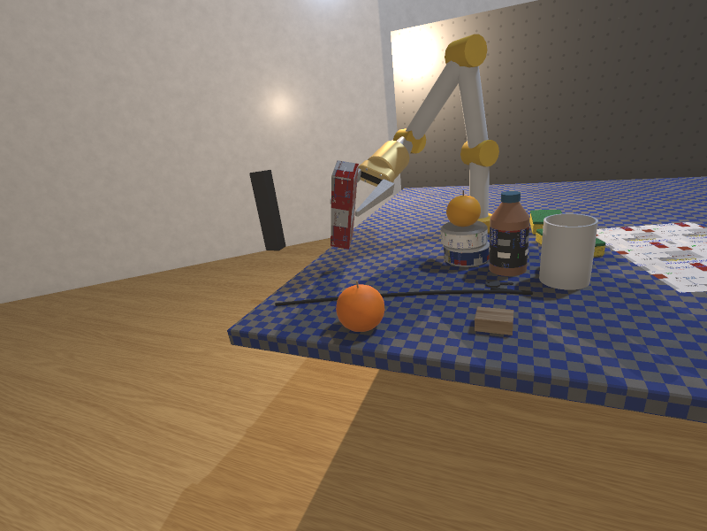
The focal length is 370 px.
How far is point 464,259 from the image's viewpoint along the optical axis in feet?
2.252

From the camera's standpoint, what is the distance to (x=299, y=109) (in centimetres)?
269.6

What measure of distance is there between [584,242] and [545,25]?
2.952ft

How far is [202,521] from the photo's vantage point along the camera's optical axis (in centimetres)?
95.8

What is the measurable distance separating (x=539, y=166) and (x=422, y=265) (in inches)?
30.74

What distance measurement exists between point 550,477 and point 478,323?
2.445ft

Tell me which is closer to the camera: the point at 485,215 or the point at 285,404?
the point at 485,215

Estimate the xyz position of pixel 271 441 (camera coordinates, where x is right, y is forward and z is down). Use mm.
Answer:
(-259, 1176, 555)

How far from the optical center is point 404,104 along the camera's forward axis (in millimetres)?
1330

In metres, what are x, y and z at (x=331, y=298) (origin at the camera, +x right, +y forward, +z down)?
(-0.037, 0.629, 0.056)

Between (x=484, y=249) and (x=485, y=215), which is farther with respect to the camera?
(x=485, y=215)

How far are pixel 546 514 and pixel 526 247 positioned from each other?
686 millimetres

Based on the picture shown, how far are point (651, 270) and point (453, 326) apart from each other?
359mm

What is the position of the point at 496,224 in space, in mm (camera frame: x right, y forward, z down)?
(239, 621, -69)

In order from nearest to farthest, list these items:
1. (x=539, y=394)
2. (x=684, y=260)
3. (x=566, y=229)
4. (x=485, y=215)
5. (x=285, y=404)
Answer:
(x=539, y=394) < (x=566, y=229) < (x=684, y=260) < (x=485, y=215) < (x=285, y=404)

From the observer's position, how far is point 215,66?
246.6 cm

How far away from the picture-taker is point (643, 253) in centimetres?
66.0

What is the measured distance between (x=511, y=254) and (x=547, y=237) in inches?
2.65

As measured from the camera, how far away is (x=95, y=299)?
243.9 centimetres

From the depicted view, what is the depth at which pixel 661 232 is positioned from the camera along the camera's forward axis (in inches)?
29.12

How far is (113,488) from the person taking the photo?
1.083 meters

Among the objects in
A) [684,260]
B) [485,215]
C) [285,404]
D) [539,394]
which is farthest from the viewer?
[285,404]

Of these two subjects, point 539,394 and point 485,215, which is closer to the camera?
point 539,394
